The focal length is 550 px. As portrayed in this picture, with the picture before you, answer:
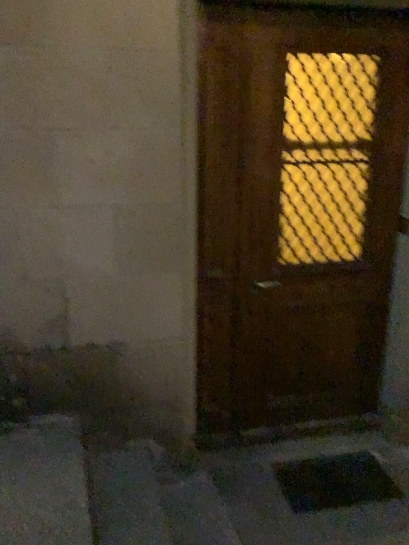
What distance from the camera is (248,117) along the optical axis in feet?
8.36

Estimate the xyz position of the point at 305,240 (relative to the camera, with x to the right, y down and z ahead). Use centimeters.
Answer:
(52, -17, 281)

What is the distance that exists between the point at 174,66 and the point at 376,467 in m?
2.30

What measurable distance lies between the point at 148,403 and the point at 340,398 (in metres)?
1.23

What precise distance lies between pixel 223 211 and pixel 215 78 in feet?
2.03

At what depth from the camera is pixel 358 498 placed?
2786 millimetres

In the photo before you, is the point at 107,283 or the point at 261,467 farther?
the point at 261,467

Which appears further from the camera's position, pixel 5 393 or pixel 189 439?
pixel 189 439

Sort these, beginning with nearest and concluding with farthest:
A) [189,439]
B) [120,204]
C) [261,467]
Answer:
1. [120,204]
2. [189,439]
3. [261,467]

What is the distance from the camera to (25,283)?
7.28 feet

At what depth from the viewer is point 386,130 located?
277 cm

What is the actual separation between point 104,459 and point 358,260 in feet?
5.28

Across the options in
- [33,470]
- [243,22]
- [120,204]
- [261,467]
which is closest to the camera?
[33,470]

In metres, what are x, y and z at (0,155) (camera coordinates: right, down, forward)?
(-0.79, -0.45, 2.08)

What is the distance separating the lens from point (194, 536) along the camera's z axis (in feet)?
7.08

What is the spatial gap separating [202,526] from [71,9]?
2.10 metres

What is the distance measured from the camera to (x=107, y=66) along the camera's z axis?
210cm

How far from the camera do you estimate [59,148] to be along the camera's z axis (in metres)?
2.12

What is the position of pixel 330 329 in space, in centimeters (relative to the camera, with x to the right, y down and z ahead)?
(68, 31, 297)

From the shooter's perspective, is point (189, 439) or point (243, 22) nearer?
point (243, 22)

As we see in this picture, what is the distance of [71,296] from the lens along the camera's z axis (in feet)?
7.44

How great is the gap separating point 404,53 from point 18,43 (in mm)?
1799

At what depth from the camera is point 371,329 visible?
3045 mm
